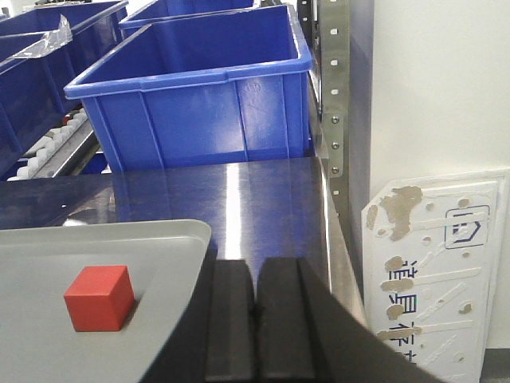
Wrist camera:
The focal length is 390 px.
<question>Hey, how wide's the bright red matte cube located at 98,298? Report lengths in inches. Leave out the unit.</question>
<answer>2.1</answer>
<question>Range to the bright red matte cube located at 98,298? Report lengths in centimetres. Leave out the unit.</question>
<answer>30.7</answer>
